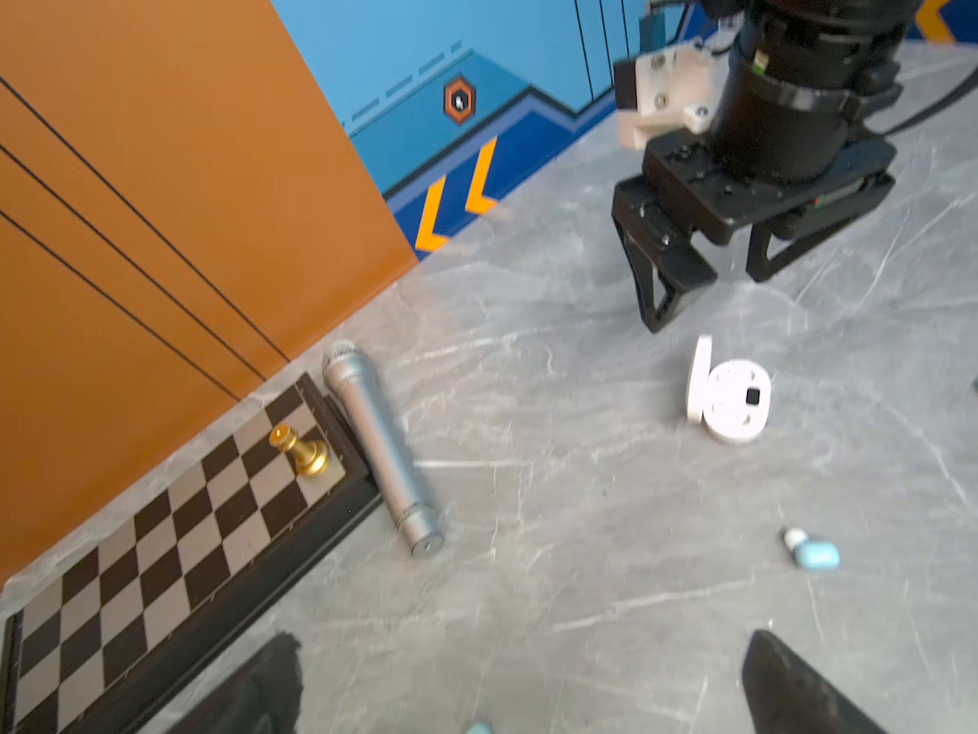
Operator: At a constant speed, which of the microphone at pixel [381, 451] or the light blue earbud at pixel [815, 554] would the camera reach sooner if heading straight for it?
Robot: The light blue earbud
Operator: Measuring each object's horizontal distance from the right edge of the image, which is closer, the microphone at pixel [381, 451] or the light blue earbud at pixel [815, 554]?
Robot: The light blue earbud
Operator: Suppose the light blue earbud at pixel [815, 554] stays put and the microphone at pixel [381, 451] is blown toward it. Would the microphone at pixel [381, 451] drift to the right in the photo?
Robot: Yes
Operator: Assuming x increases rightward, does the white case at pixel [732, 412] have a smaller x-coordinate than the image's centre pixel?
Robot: No
